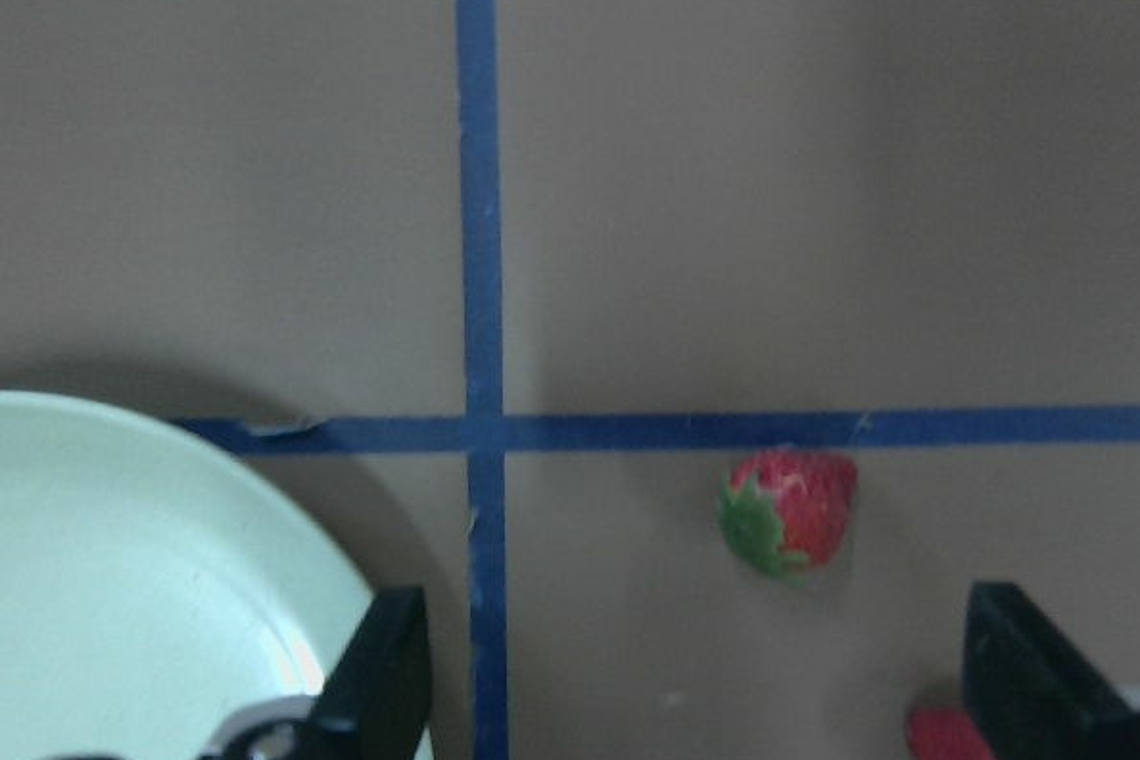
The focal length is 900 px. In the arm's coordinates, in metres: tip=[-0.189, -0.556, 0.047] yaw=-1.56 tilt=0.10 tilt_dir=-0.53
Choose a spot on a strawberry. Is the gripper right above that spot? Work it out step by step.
Strawberry: pixel (787, 499)
Going straight down, the gripper lands at: (665, 510)
Error right in the image: about 0.027 m
Error up in the image: about 0.010 m
Image right, in the arm's axes = (cos(yaw), sin(yaw)) = (cos(-1.56), sin(-1.56)) = (0.011, -1.000)
Image up, in the arm's axes = (-sin(yaw), cos(yaw)) = (1.000, 0.011)
Move = error right * image right + error up * image up = 0.027 * (0.011, -1.000) + 0.010 * (1.000, 0.011) = (0.010, -0.027) m
Target = tip + move = (-0.189, -0.556) + (0.010, -0.027) = (-0.179, -0.583) m
Length of the move = sqrt(0.010^2 + (-0.027)^2) = 0.029 m
Lined up (within 0.02 m)? 0.029 >= 0.02, so no
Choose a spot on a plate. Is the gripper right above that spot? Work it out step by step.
Plate: pixel (177, 595)
Going straight down, the gripper lands at: (665, 510)
Error right in the image: about -0.127 m
Error up in the image: about -0.019 m
Image right, in the arm's axes = (cos(yaw), sin(yaw)) = (cos(-1.56), sin(-1.56)) = (0.011, -1.000)
Image up, in the arm's axes = (-sin(yaw), cos(yaw)) = (1.000, 0.011)
Move = error right * image right + error up * image up = -0.127 * (0.011, -1.000) + (-0.019) * (1.000, 0.011) = (-0.020, 0.127) m
Target = tip + move = (-0.189, -0.556) + (-0.020, 0.127) = (-0.209, -0.429) m
Length of the move = sqrt((-0.020)^2 + 0.127^2) = 0.129 m
Lined up (within 0.02 m)? 0.129 >= 0.02, so no
